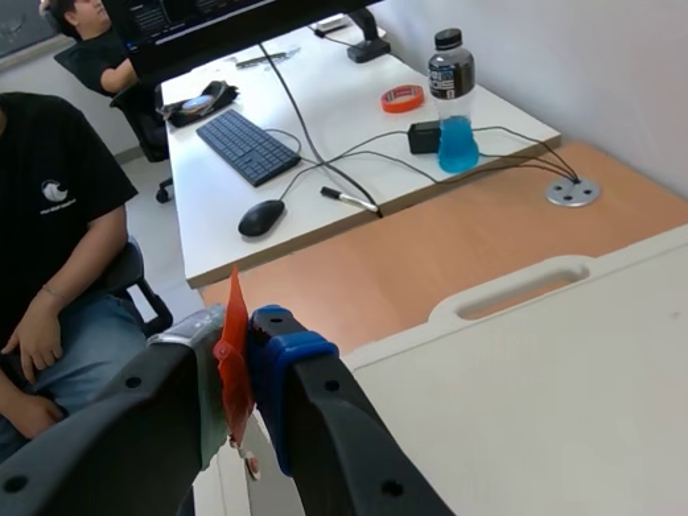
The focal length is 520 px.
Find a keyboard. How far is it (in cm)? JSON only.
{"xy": [259, 157], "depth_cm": 110.9}
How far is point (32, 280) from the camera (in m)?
1.075
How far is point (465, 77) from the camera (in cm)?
78.1
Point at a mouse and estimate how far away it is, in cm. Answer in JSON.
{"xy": [266, 214], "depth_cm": 92.6}
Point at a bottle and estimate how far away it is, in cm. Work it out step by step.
Position in the image: (453, 62)
Edges: (450, 29), (456, 171)
Apparent size = √((456 - 450)² + (171 - 29)²) = 142 px
Physical size ≈ 22.5 cm
Depth = focal length × physical size / apparent size = 520 × 22.5 / 142 = 82.4 cm
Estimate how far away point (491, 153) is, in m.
0.900
